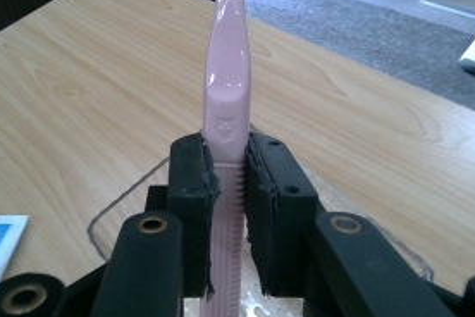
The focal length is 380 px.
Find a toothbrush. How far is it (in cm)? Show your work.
Position in the image: (226, 102)
Endpoints: (205, 142), (246, 143)
Size in pixels = sqrt((246 - 205)^2 + (143 - 142)^2) = 41 px
Physical size ≈ 1.1 cm
Distance from the camera = focal length * physical size / size in pixels = 380 * 1.1 / 41 = 10.2 cm
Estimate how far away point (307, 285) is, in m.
0.076
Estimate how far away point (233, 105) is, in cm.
9.7
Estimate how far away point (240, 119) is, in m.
0.098
